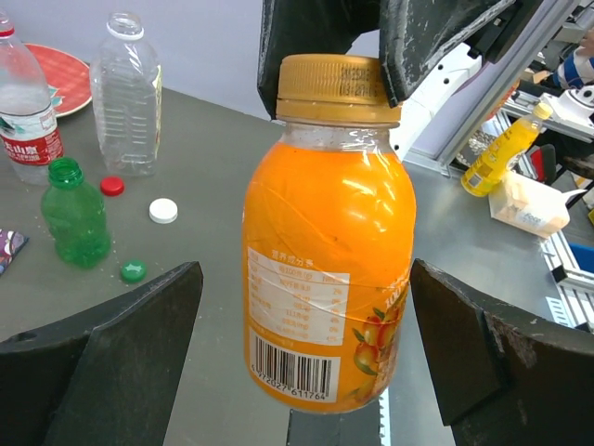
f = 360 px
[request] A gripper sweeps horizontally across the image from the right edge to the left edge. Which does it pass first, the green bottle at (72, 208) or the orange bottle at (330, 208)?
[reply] the orange bottle
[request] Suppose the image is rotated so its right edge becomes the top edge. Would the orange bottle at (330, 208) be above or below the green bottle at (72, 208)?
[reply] above
